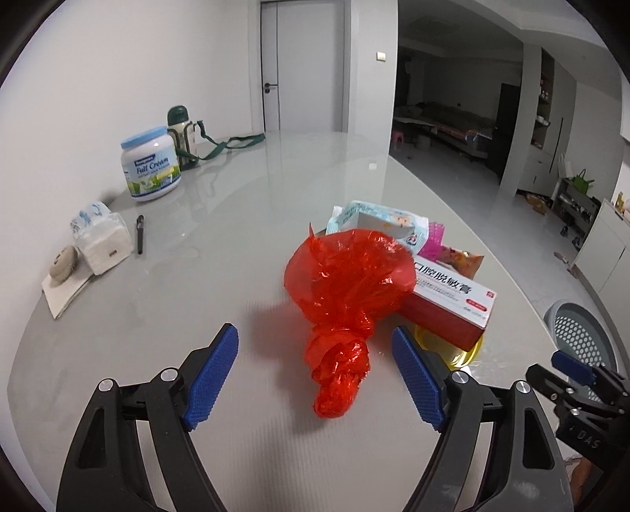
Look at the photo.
<question>How far do you reckon the pen seen at 140,233 is from the green-capped bottle seen at 181,136?</question>
<answer>14.9 inches</answer>
<question>How far do you reckon the orange snack wrapper seen at 461,258 is from the Full Cream tub seen at 151,166?</question>
<answer>24.0 inches</answer>
<question>How far do you reckon the pale blue packet seen at 390,225 is from the table seen at 165,315?</question>
<answer>10.5 inches</answer>
<question>How far do you reckon the point at 160,159 is from the point at 400,107?</question>
<answer>276.8 inches</answer>
<question>How far do you reckon the point at 452,279 is from the point at 427,71?</question>
<answer>299.0 inches</answer>
